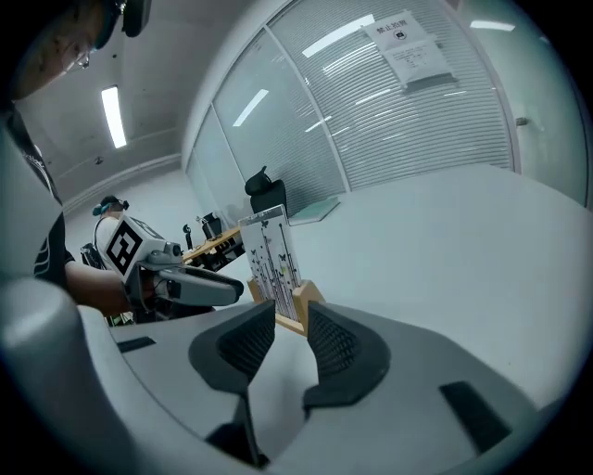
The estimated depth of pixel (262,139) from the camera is 117.1 cm.
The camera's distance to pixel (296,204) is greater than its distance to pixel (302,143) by 33.3 cm.
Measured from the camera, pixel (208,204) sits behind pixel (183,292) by 263.0 cm.
